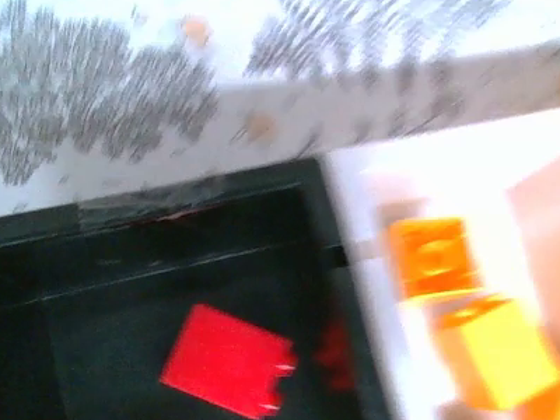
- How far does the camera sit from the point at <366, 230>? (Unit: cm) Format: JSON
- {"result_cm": 17.6}
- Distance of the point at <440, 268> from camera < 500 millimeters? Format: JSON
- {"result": true}
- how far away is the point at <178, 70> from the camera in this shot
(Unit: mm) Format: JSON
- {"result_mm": 270}
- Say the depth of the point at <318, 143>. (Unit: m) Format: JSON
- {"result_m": 0.269}
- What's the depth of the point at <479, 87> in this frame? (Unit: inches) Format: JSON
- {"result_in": 11.5}
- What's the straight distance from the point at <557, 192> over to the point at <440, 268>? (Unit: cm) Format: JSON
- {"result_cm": 6.6}
